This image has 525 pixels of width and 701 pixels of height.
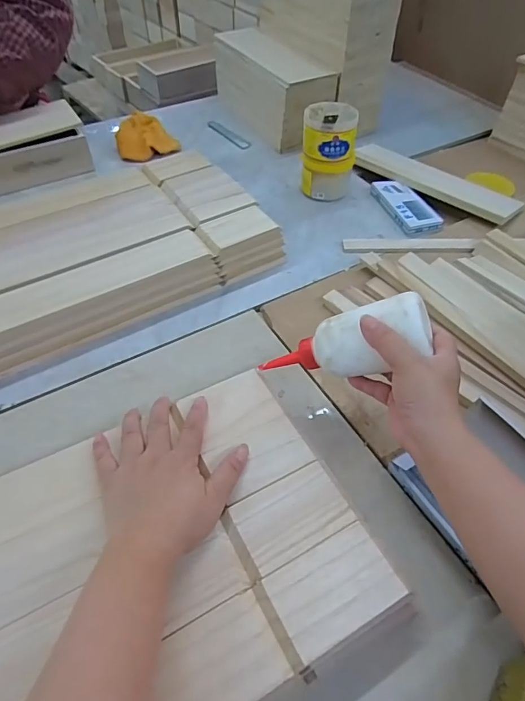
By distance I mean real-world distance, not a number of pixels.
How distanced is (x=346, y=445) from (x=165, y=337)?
0.244m

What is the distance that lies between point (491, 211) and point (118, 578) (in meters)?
0.680

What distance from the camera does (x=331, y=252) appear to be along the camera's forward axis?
63.3 cm

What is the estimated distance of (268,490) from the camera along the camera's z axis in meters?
0.363

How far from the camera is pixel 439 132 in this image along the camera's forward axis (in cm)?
90.8

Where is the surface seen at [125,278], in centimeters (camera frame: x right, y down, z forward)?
(-15.8, -8.3, 52.0)

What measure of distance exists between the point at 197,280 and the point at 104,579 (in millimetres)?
370

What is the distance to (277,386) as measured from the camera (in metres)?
0.479

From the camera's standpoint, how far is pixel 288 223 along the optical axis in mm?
679

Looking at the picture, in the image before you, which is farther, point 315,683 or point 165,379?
point 165,379

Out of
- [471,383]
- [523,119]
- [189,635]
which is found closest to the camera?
[189,635]

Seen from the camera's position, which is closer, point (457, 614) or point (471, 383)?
point (457, 614)

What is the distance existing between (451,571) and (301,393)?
0.676 feet

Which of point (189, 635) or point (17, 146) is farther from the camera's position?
point (17, 146)

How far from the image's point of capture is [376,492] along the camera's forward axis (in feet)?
1.328

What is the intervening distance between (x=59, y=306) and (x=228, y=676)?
37.7cm

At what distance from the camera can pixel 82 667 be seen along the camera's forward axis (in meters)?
0.227

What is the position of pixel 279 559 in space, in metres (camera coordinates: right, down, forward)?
(0.012, 0.149, 0.323)

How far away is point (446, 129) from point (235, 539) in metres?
0.908

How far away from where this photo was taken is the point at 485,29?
993mm

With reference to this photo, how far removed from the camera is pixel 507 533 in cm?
26.8

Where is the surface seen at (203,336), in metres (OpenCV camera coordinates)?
(-0.069, -0.016, 0.527)

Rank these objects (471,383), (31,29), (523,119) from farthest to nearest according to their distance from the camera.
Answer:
(523,119), (31,29), (471,383)
